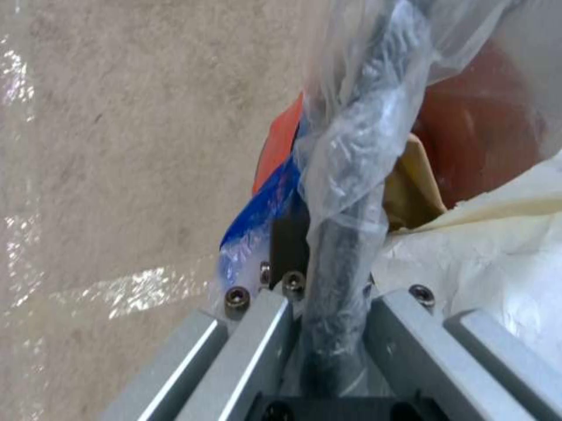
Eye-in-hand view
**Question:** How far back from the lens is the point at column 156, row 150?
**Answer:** about 44.9cm

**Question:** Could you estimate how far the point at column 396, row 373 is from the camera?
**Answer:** about 8.5cm

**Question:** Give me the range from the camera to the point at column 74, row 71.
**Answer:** about 44.5cm

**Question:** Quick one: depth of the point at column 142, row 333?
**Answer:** about 41.2cm

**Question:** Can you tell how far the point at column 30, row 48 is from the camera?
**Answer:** about 43.9cm

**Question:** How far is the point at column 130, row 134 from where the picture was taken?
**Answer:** about 44.6cm

